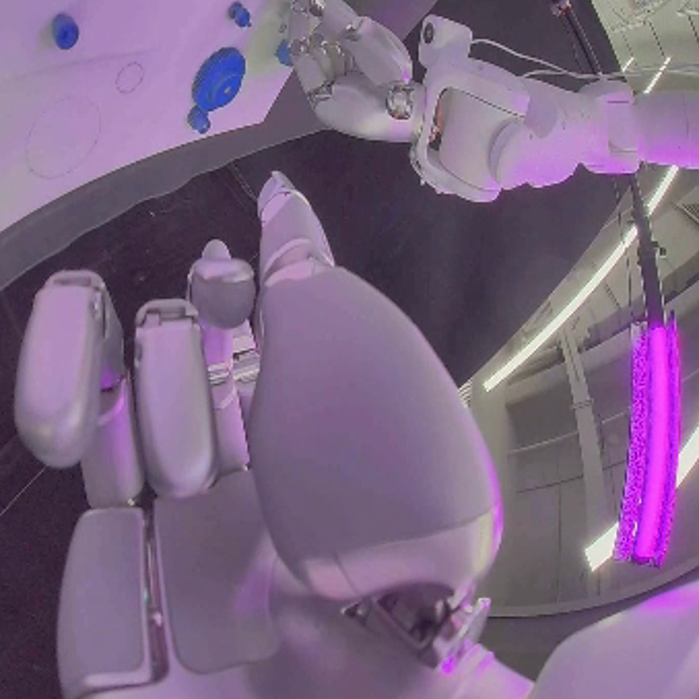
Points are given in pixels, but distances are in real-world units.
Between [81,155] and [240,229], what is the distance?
0.820 metres

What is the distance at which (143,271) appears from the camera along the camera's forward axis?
2.031 ft

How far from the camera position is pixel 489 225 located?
98.5 centimetres

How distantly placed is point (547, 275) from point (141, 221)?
155.4cm

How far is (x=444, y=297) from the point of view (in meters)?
1.099

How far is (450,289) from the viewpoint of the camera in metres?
1.086

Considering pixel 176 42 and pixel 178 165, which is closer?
pixel 176 42

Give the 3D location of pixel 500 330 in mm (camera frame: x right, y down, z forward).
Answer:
(661, -47, 1143)

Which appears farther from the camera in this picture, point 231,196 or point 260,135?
point 231,196

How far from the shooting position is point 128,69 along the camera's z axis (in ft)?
0.357

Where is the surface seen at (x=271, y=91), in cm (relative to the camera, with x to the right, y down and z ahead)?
(-9.8, -28.1, 30.0)

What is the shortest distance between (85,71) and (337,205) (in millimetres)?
962

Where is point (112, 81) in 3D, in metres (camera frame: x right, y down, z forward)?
(-0.158, -0.145, 0.104)

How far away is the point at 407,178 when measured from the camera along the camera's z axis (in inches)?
36.96

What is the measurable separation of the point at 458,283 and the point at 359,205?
18.37 inches

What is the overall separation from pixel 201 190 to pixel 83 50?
34.76 inches

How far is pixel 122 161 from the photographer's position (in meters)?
0.173

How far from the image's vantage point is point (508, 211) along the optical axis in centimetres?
95.8

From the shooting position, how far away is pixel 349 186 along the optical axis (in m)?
0.959

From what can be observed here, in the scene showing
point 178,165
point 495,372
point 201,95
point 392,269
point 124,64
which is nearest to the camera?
point 124,64

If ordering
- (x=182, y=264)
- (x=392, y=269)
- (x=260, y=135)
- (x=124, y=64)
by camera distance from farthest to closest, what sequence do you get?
(x=392, y=269), (x=182, y=264), (x=260, y=135), (x=124, y=64)

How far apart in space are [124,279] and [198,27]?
2.197 feet
